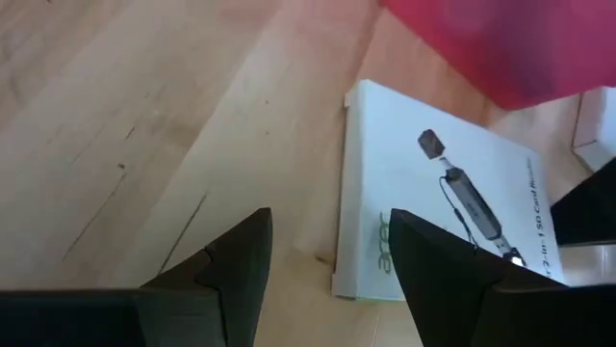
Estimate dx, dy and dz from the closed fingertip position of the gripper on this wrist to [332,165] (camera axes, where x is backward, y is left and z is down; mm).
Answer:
(-4, 1, -20)

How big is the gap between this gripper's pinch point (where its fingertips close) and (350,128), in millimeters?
35

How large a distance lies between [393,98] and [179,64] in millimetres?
77

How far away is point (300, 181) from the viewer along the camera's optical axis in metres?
0.106

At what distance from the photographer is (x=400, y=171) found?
0.112 m

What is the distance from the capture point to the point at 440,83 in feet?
0.504

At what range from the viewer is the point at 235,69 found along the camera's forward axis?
0.347ft

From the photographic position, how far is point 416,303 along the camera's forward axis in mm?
87

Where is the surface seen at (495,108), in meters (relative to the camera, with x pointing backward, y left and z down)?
(-0.169, -0.102, -0.034)

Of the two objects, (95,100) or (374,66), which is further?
(374,66)

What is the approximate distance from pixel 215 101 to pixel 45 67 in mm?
43

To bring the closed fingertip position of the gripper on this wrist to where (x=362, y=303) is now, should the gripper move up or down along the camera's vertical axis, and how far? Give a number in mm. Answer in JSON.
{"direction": "down", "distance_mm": 26}

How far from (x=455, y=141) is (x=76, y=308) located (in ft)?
0.437

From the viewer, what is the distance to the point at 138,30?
95mm

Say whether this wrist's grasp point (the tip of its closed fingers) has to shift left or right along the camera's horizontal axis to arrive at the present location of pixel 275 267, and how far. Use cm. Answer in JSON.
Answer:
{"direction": "left", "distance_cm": 2.0}

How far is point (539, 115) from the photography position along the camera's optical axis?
18.8cm

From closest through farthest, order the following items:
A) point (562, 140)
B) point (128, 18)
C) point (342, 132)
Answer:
1. point (128, 18)
2. point (342, 132)
3. point (562, 140)

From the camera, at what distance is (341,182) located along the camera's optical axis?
0.113m

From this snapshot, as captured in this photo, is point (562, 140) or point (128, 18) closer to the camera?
point (128, 18)

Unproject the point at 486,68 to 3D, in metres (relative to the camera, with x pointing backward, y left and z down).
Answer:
(-0.162, -0.093, -0.053)

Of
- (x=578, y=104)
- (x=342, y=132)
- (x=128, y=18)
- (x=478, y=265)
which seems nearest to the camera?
(x=478, y=265)

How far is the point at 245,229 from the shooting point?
0.284 ft

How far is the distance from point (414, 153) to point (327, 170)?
34mm

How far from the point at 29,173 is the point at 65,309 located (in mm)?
58

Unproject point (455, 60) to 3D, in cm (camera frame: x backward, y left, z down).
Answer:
(-16.1, -7.7, -5.7)

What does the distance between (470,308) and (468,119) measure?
0.117 metres

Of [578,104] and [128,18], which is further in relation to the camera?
[578,104]
